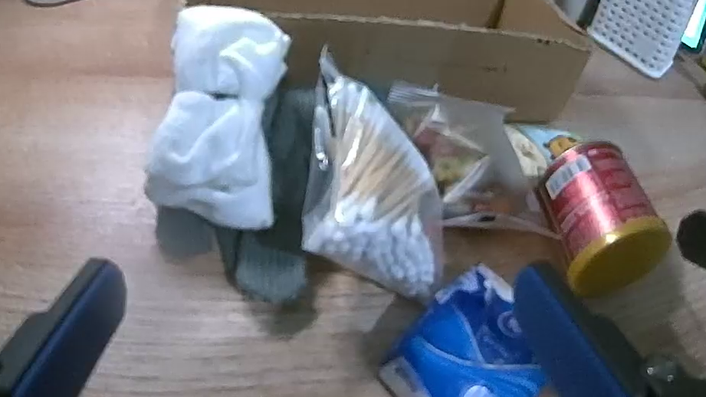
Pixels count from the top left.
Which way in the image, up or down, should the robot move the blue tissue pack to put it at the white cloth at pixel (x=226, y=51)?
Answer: up
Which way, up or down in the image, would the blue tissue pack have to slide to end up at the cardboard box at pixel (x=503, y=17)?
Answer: up
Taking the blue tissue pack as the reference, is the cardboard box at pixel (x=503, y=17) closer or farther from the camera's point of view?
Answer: farther
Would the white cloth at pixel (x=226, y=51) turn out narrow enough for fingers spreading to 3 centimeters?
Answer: no
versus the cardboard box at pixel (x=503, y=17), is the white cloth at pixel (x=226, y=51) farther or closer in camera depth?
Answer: closer
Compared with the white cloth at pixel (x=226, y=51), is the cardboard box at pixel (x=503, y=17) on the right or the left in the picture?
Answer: right
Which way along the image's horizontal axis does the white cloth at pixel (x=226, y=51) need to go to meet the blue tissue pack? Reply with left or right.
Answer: right
